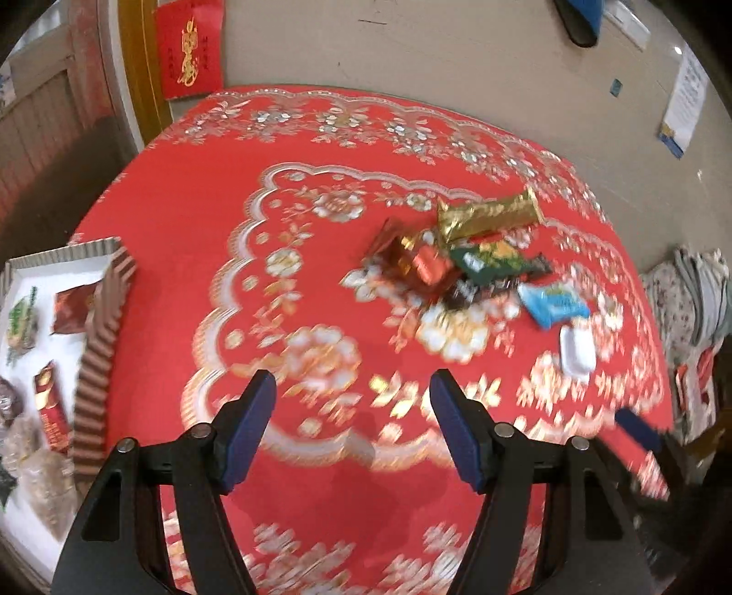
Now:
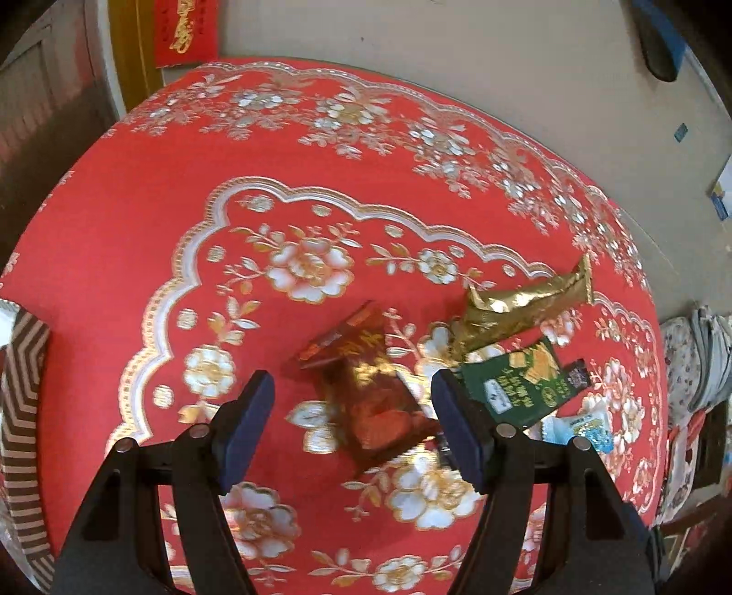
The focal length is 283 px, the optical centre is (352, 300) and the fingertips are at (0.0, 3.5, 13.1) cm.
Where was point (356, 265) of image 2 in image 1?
[366, 202]
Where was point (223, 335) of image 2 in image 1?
[291, 242]
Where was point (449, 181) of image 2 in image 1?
[419, 156]
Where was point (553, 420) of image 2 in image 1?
[526, 286]
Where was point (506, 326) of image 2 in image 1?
[471, 229]
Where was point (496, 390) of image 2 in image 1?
[472, 259]
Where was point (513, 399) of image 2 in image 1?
[485, 263]
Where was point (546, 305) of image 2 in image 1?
[495, 213]
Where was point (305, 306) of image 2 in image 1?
[341, 224]
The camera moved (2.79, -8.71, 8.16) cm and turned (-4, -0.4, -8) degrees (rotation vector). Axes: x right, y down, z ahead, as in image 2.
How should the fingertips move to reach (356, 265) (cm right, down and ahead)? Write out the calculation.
Same point in image 1: (366, 202)
Lens distortion: small
Without the rotation = (366, 202) rotated by (4, 0.4, 8) degrees = (384, 182)
Disparity in y = 182 - 265 = -83 px
Pixels from centre = 182 - 300 = -118 px
Depth = (focal length × move down - pixels from centre × move ahead) / disparity = (283 × (-8.71) - (-118) × 8.16) / (-83) = (-2464.93 - (-962.88)) / (-83) = -1502.05 / (-83) = 18.1 cm
Right of the camera = (x - centre x) × depth / focal length = (356 - 352) × 18.1 / 283 = 0.3 cm
Down from the camera = (y - centre y) × depth / focal length = (265 - 300) × 18.1 / 283 = -2.2 cm
Offset = (right, down, depth) - fingertips = (0.3, -2.2, 18.1) - (0.0, 3.5, 13.1) = (0.3, -5.7, 5.0) cm
Between the fingers? no
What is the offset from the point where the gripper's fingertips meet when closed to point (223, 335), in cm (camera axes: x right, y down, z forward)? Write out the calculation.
Same point in image 1: (291, 242)
Lens distortion: small
Without the rotation = (291, 242) rotated by (4, 0.4, 8) degrees = (302, 213)
Disparity in y = 213 - 335 = -122 px
Pixels from centre = 213 - 300 = -87 px
Depth = (focal length × move down - pixels from centre × move ahead) / disparity = (283 × (-8.71) - (-87) × 8.16) / (-122) = (-2464.93 - (-709.92)) / (-122) = -1755.01 / (-122) = 14.4 cm
Right of the camera ≈ -7.1 cm
Down from the camera ≈ 1.9 cm
Offset = (right, down, depth) - fingertips = (-7.1, 1.9, 14.4) - (0.0, 3.5, 13.1) = (-7.1, -1.6, 1.3) cm
Between the fingers? no
